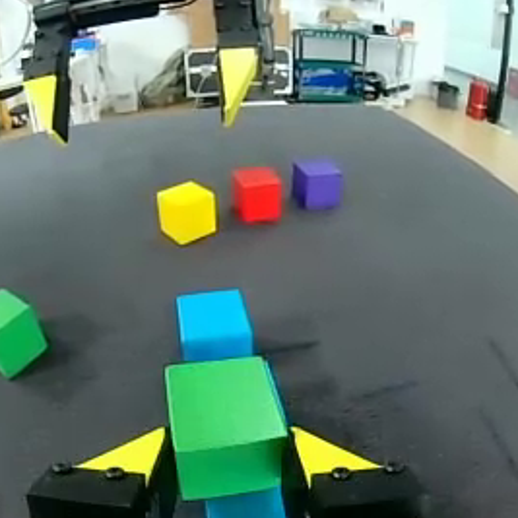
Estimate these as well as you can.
What distance separates the yellow cube at (187,212) from the small matte green cube at (226,421)?
[A] 19.8cm [B] 35.1cm
Answer: [A] 19.8cm
The yellow cube at (187,212) — how wide is it in reality?
[A] 5.8cm [B] 4.1cm
Answer: [B] 4.1cm
Farther one, the small matte green cube at (226,421) or the yellow cube at (187,212)?
[A] the yellow cube [B] the small matte green cube
Answer: [A] the yellow cube
